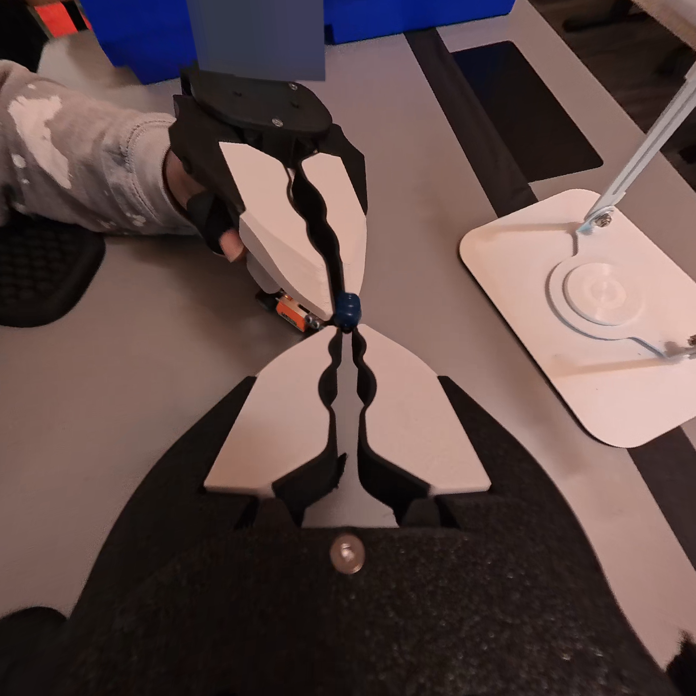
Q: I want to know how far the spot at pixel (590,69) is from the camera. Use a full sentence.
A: Measured from the camera, the spot at pixel (590,69) is 1407 millimetres away.
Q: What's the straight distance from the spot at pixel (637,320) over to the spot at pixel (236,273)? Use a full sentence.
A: In the real scene, the spot at pixel (637,320) and the spot at pixel (236,273) are separated by 369 millimetres, point to point.
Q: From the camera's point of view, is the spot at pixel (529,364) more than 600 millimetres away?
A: no
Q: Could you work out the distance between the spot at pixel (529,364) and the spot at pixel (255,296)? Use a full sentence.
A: The segment joining the spot at pixel (529,364) and the spot at pixel (255,296) has a length of 249 millimetres.
